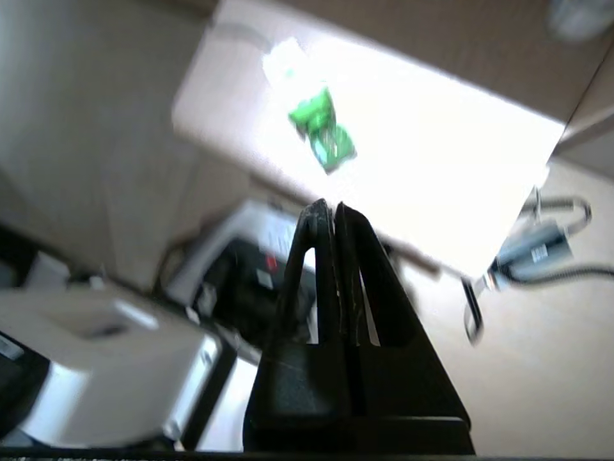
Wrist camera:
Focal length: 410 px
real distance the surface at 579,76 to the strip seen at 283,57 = 35.2 centimeters
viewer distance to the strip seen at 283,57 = 53.7 centimeters
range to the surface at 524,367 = 120.3 centimeters
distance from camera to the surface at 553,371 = 118.2 centimeters
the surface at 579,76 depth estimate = 47.3 centimeters
